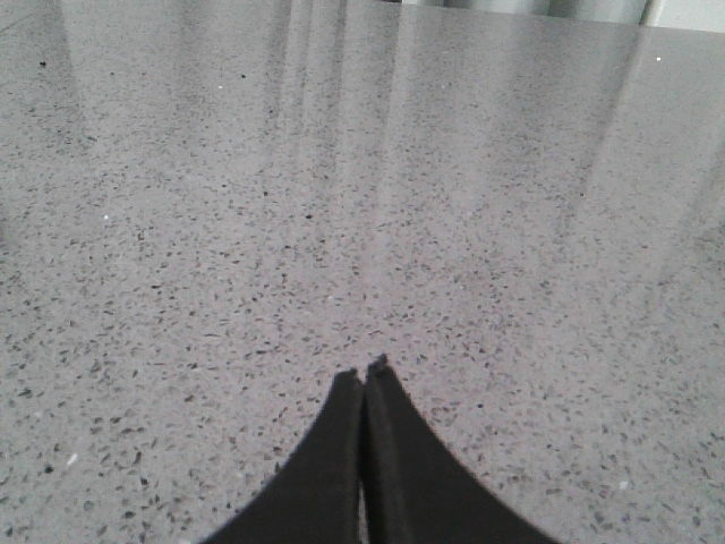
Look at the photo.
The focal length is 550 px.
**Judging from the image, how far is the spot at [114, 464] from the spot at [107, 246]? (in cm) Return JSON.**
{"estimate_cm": 9.9}

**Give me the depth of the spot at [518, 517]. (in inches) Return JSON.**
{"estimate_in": 2.6}

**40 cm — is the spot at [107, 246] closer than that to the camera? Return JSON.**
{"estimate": true}

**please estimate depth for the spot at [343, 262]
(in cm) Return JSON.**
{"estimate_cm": 22.3}

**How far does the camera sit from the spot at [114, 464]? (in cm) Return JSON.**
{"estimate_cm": 14.6}

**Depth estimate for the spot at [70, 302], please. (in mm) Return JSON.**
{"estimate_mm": 192}

